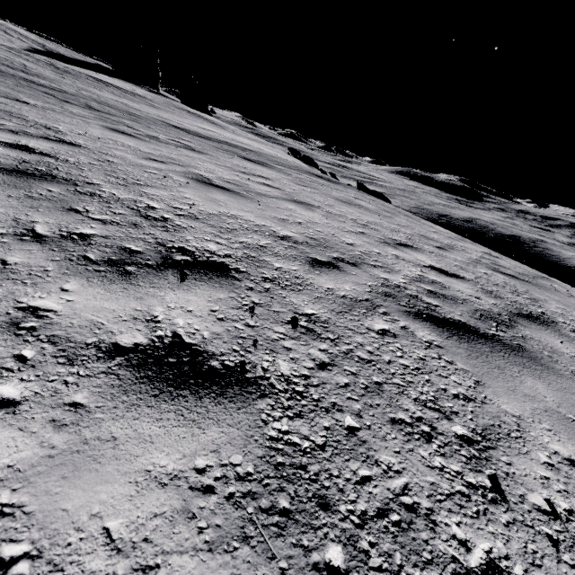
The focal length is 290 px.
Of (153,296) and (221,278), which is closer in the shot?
(153,296)

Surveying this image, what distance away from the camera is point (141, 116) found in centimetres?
1289

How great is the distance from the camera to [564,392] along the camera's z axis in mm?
2131

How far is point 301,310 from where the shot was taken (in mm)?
2061

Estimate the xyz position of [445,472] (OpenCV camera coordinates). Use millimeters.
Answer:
(673, 788, 1228)

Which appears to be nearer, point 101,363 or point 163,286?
point 101,363

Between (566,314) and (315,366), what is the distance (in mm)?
4686

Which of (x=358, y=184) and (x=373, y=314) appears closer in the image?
(x=373, y=314)

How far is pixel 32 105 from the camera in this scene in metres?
6.65

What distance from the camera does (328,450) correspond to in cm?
116

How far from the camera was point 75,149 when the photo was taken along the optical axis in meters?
4.22

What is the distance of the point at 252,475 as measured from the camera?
0.99 meters

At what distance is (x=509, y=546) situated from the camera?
1.03 m

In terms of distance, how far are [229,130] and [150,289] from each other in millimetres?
30316

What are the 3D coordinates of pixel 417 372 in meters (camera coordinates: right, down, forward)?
(0.82, 0.53, 1.81)

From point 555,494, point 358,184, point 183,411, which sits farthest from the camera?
point 358,184

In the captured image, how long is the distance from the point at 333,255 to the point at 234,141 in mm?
15780

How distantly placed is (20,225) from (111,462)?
6.33ft

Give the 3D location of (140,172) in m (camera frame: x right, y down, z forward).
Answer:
(-2.12, -1.65, 4.14)

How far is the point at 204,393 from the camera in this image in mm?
1225

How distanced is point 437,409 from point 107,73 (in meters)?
55.5

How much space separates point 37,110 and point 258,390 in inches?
328

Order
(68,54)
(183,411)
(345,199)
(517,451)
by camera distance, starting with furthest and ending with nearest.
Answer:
1. (68,54)
2. (345,199)
3. (517,451)
4. (183,411)
